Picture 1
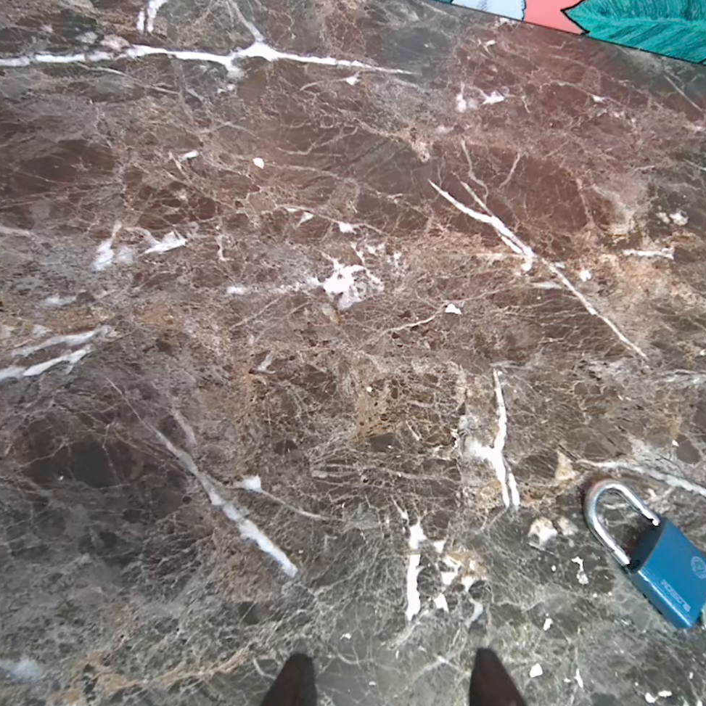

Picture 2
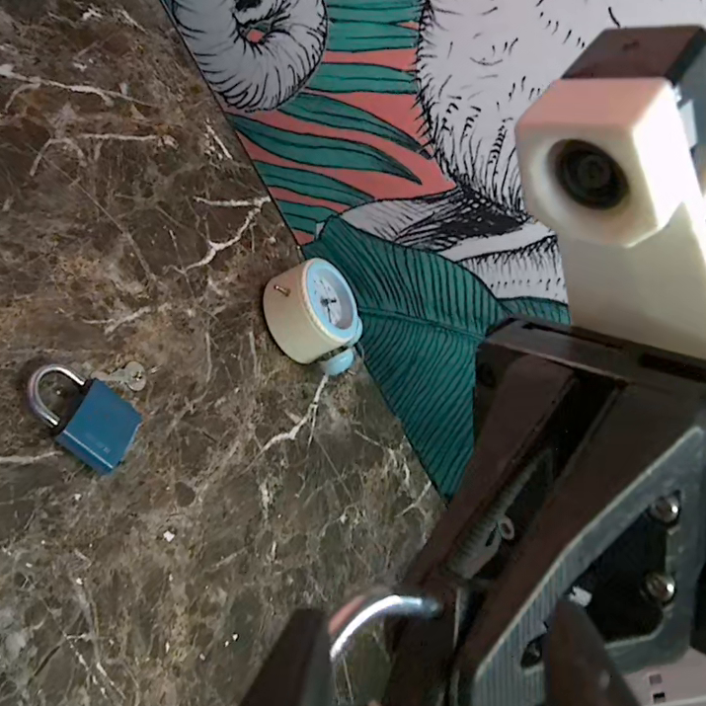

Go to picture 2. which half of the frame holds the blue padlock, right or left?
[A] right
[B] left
B
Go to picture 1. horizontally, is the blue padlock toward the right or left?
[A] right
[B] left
A
